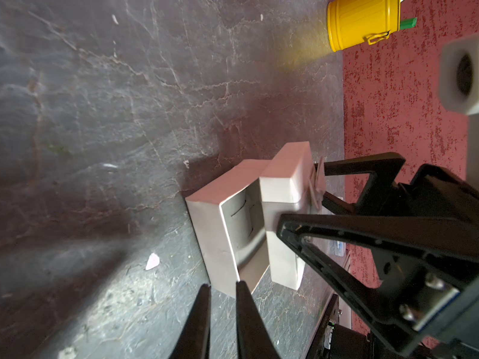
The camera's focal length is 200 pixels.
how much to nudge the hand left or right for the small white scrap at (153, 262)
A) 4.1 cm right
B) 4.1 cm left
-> B
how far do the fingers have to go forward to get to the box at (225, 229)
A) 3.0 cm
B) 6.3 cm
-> A
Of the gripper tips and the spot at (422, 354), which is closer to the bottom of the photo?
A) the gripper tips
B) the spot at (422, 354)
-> B
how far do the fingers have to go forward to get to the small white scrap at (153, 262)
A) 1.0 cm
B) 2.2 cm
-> B
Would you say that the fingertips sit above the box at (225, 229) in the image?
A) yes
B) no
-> B
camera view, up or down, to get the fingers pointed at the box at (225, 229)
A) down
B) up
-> B
